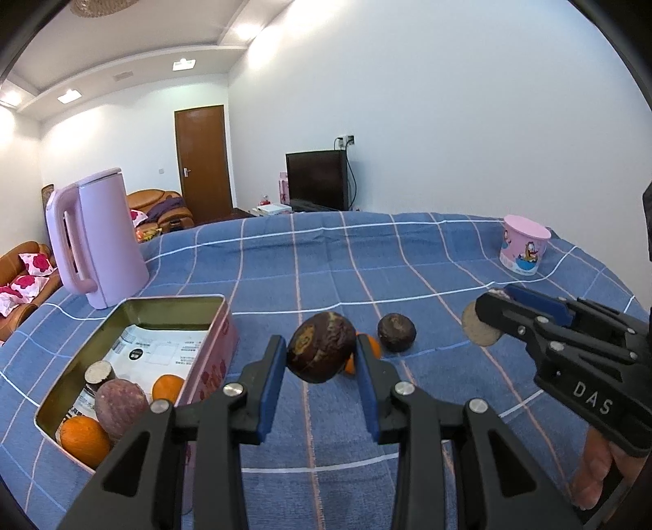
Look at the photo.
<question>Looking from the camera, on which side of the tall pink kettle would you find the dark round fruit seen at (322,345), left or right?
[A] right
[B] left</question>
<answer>A</answer>
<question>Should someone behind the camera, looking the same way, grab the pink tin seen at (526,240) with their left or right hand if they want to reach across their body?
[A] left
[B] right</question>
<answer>A</answer>
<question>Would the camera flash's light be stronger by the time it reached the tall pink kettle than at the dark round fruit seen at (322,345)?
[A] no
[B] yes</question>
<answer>A</answer>
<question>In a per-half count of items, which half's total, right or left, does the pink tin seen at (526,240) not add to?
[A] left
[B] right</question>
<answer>A</answer>
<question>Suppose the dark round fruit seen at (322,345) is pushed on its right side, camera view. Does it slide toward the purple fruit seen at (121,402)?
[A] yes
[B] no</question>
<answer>A</answer>
